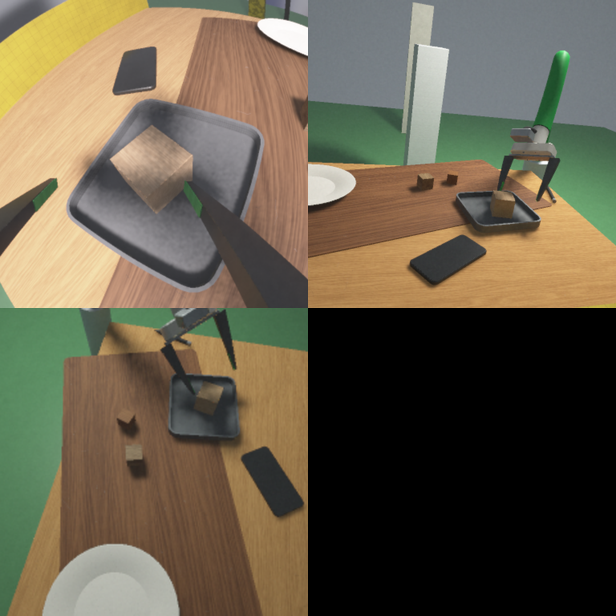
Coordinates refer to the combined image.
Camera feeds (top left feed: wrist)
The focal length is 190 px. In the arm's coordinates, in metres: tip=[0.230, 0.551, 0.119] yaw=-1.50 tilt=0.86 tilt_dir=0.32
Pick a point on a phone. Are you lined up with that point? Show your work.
Phone: at (136, 71)
Spot straight below the gripper: (134, 202)
Gap right in the image ≈ 0.003 m
Gap up in the image ≈ 0.224 m
Image right, in the arm's axes = (cos(yaw), sin(yaw)) = (cos(-1.50), sin(-1.50)) = (0.071, -0.997)
Image up, in the arm's axes = (-sin(yaw), cos(yaw)) = (0.997, 0.071)
Move = gap right × image right + gap up × image up = 0.003 × (0.071, -0.997) + 0.224 × (0.997, 0.071) = (0.224, 0.013) m
Goal = tip + move = (0.230, 0.551) + (0.224, 0.013) = (0.454, 0.564) m
Distance to move = √(0.224² + 0.013²) = 0.224 m
Lined up (within 0.02 m)? 0.224 ≥ 0.02, so no
